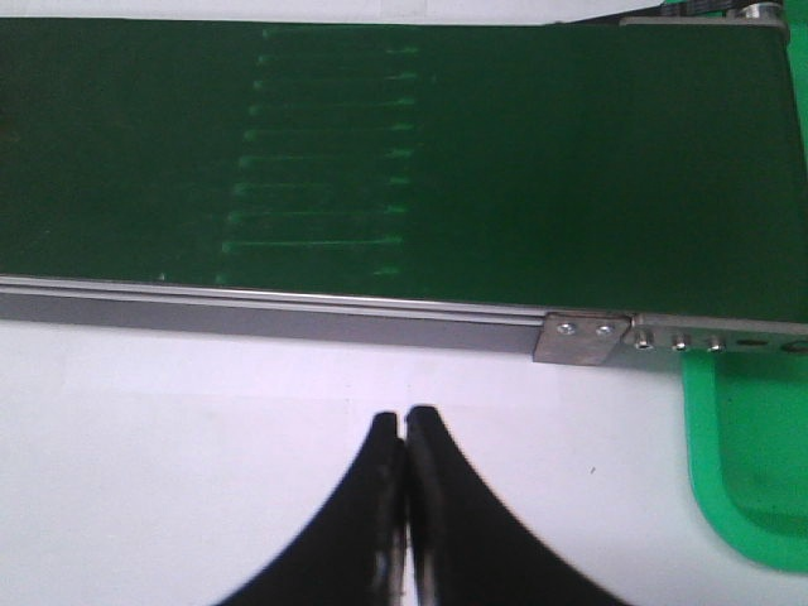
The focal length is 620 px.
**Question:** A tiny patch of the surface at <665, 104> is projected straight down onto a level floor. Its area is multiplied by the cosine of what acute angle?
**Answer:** 1°

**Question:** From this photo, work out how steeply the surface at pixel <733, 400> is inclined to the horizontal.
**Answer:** 0°

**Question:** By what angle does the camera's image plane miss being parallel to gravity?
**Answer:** 69°

